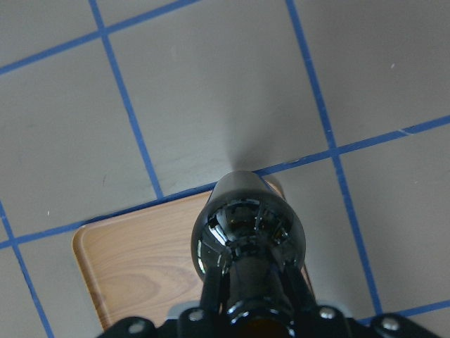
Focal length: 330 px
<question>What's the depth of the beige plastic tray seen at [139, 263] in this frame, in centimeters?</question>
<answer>47.3 centimeters.</answer>
